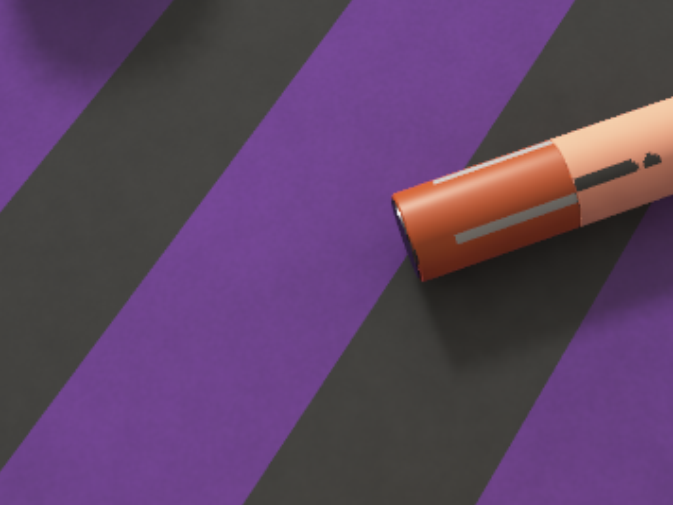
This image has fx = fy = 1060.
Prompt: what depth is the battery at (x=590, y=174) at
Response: 11.4 cm

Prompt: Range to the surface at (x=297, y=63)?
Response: 13.7 cm

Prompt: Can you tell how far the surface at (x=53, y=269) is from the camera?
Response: 13.0 cm

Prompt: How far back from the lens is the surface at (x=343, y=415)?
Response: 11.7 cm

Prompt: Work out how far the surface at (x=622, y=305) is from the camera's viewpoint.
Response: 11.8 cm

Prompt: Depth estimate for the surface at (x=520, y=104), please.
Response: 13.0 cm

